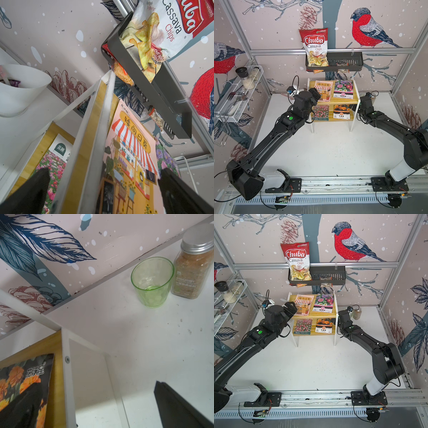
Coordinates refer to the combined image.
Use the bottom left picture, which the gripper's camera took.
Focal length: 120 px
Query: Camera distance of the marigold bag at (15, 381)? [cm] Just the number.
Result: 12.4
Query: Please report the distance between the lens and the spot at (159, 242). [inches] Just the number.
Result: 15.4
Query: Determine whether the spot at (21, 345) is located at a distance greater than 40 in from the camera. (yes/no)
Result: no
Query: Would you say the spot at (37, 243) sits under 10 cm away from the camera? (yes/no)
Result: no
